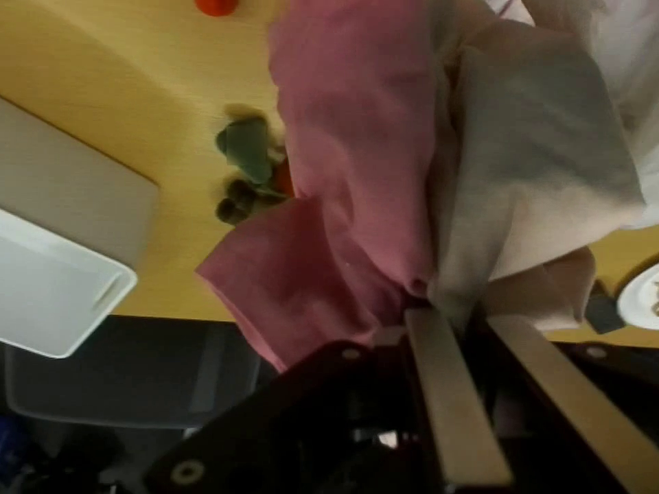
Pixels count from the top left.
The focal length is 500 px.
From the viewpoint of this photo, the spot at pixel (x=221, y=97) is 0.607 m away.
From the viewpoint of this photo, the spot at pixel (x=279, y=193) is 0.653 m away.
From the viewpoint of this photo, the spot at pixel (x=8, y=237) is 0.797 m away.
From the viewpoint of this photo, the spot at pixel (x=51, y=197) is 0.583 m away.
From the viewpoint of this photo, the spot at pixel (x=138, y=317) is 1.057 m away.
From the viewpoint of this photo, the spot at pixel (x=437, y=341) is 0.116 m away.
